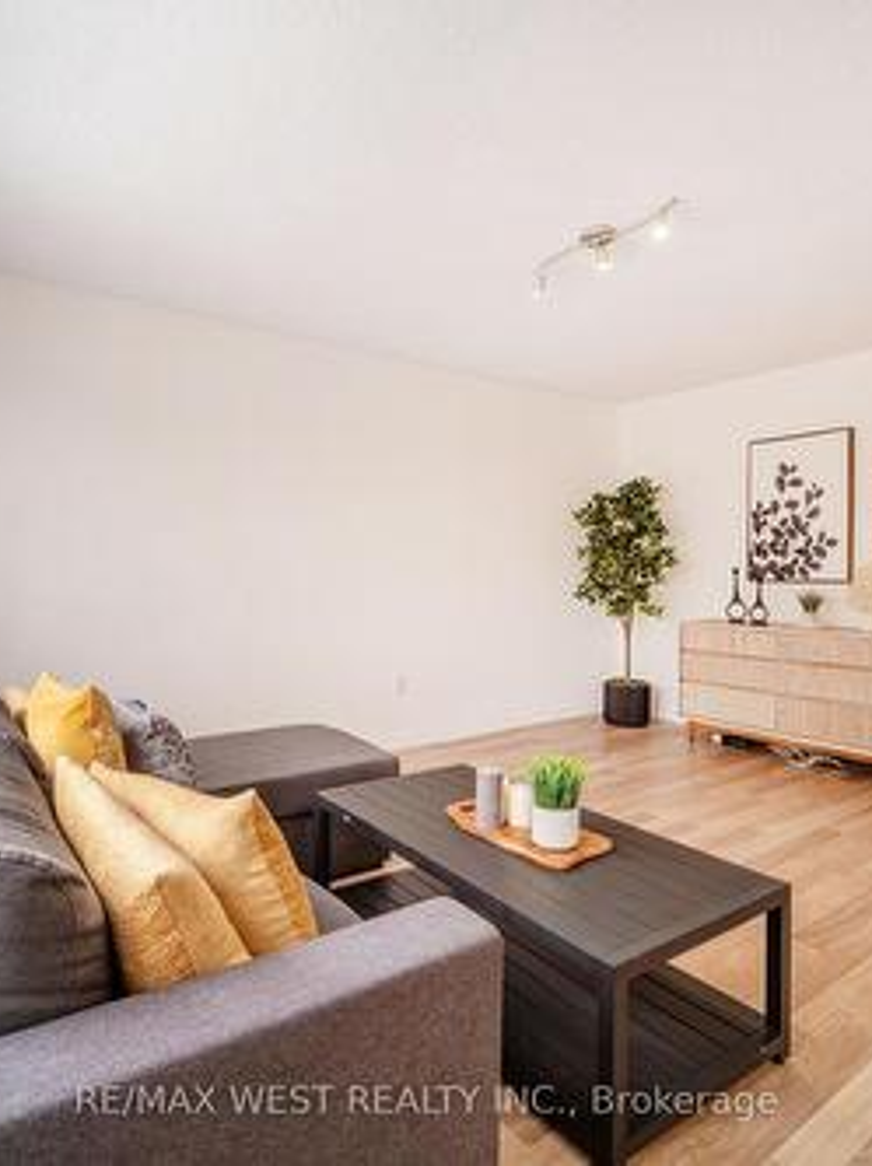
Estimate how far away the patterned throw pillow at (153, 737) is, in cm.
204.1
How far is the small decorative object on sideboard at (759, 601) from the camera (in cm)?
478.1
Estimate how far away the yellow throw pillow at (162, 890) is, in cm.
101.4
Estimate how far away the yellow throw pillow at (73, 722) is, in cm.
183.9
